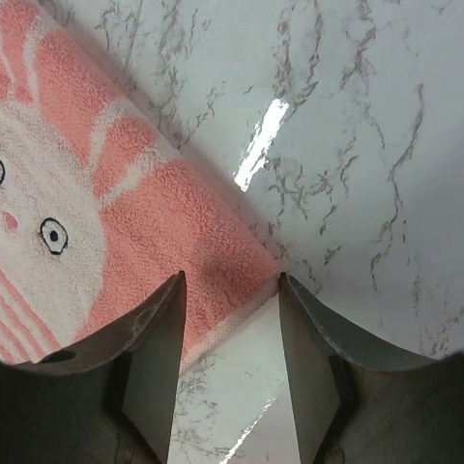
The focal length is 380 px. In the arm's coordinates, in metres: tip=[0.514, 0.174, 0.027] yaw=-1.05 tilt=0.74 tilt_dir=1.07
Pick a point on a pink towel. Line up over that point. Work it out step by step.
Pink towel: at (67, 210)
Spot straight below the gripper: (235, 282)
Error right in the image ≈ -0.095 m
Error up in the image ≈ 0.021 m
Image right, in the arm's axes = (cos(yaw), sin(yaw)) = (cos(-1.05), sin(-1.05)) = (0.498, -0.867)
Image up, in the arm's axes = (-sin(yaw), cos(yaw)) = (0.867, 0.498)
Move = error right × image right + error up × image up = -0.095 × (0.498, -0.867) + 0.021 × (0.867, 0.498) = (-0.029, 0.093) m
Target = tip + move = (0.514, 0.174) + (-0.029, 0.093) = (0.485, 0.267) m
Distance to move = √((-0.029)² + 0.093²) = 0.097 m
Already lined up (within 0.02 m)? 0.097 ≥ 0.02, so no
